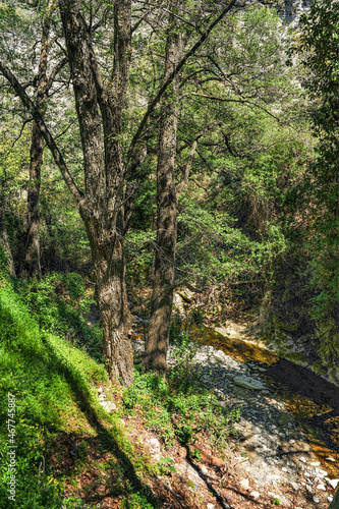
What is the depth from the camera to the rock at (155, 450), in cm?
446.9
